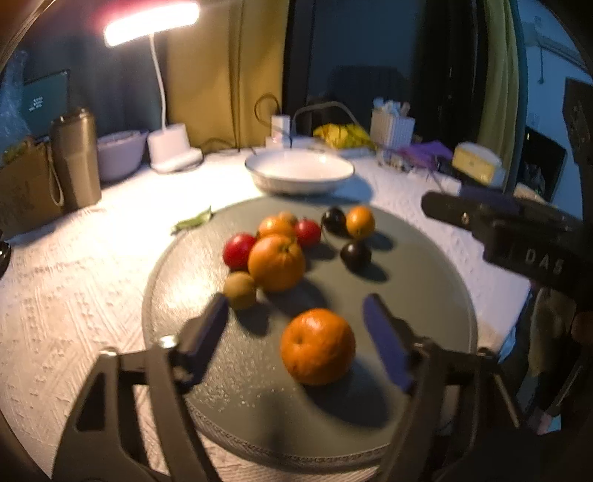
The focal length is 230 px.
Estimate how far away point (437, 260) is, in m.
0.222
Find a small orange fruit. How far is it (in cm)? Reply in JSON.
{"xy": [318, 343], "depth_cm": 10.5}
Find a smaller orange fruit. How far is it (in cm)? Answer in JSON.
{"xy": [359, 220], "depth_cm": 22.9}
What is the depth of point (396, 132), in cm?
51.8
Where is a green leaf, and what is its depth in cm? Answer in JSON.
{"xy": [204, 216], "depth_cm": 25.5}
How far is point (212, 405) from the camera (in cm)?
10.1
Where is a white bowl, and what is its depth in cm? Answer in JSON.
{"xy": [285, 171], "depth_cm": 38.3}
